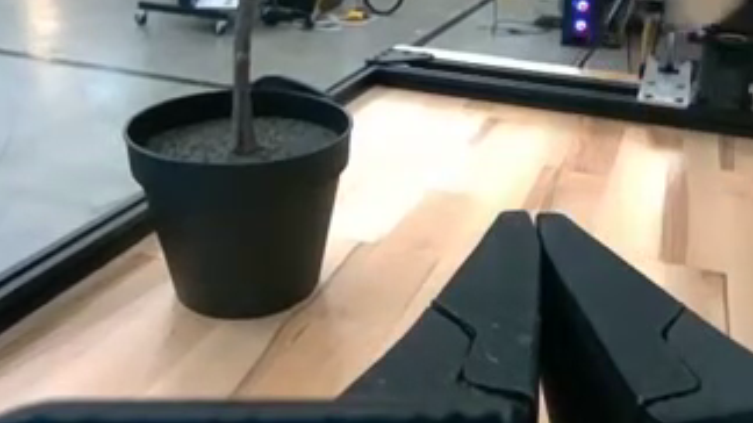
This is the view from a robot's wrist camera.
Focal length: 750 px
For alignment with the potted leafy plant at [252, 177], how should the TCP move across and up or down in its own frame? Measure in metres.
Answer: 0.122 metres left and 0.108 metres down
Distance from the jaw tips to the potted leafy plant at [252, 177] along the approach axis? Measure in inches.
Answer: 10.1 inches
